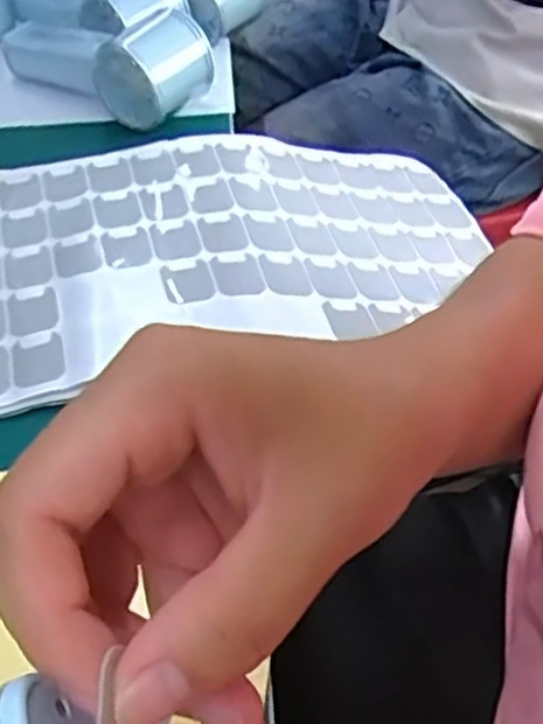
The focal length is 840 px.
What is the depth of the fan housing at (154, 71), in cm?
54.2
